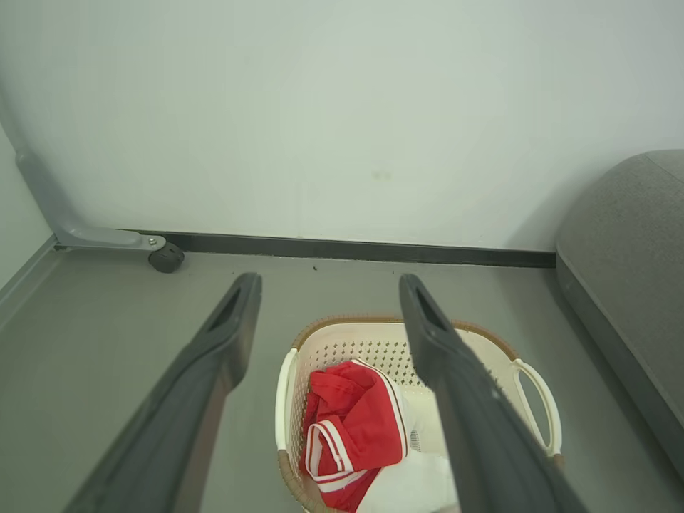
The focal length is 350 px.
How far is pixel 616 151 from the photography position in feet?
2.066

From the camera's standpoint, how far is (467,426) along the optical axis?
0.067 m

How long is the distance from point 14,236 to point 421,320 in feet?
2.408

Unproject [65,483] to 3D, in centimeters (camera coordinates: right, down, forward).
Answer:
(-35.0, 28.9, 39.1)

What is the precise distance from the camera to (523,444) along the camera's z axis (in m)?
0.060

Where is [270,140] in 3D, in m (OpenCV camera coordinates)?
(-0.123, -0.201, 0.598)

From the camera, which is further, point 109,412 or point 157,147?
point 157,147

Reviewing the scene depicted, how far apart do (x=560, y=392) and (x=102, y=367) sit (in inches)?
29.67

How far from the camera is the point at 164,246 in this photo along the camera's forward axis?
2.176 feet

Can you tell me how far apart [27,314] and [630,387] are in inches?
40.25

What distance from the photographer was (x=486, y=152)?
2.054 feet

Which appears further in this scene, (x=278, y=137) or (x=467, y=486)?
(x=278, y=137)

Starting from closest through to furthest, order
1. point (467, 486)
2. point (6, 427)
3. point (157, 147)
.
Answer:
point (467, 486) → point (6, 427) → point (157, 147)

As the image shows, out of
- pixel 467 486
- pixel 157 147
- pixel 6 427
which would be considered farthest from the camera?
pixel 157 147

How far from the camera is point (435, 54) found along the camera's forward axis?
52.5 centimetres

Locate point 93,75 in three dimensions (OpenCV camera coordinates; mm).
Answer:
(-386, -285, 514)

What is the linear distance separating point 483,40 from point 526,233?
403mm

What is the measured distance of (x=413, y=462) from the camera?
1.374 ft

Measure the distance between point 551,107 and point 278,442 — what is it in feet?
2.117

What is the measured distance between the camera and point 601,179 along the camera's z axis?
61.5 cm

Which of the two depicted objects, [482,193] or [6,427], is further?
[482,193]

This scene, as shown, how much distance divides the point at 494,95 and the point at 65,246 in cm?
85.6

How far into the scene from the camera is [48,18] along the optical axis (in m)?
0.461
